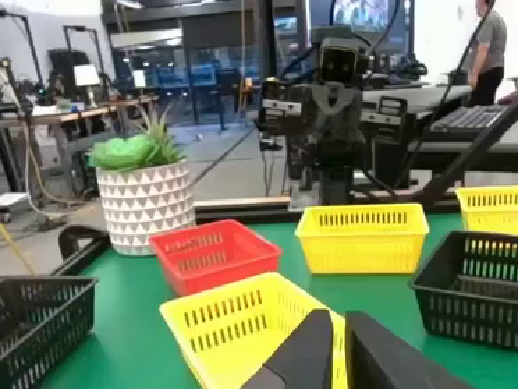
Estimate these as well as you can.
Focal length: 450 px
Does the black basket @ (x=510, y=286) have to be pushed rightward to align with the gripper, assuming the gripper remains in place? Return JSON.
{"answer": false}
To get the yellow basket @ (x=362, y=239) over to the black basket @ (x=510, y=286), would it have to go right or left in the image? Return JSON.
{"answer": "right"}
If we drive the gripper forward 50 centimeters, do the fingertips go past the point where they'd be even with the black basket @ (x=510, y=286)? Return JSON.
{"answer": true}
